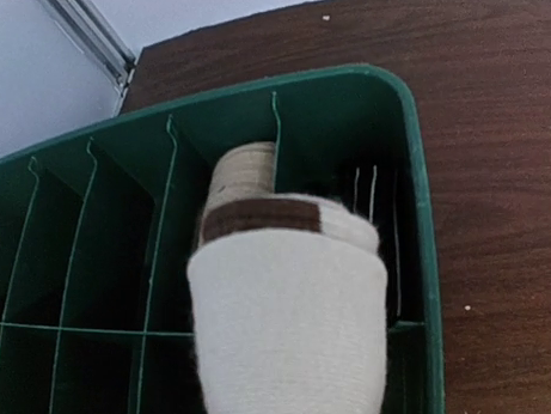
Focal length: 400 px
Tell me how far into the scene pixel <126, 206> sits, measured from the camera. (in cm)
It's about 25.1 centimeters away.

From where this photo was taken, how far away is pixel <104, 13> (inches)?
Depth: 14.4 inches.

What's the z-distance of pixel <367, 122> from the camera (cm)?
It's 19.5 centimeters away.

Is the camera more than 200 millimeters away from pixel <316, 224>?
no

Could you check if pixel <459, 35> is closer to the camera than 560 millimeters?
yes

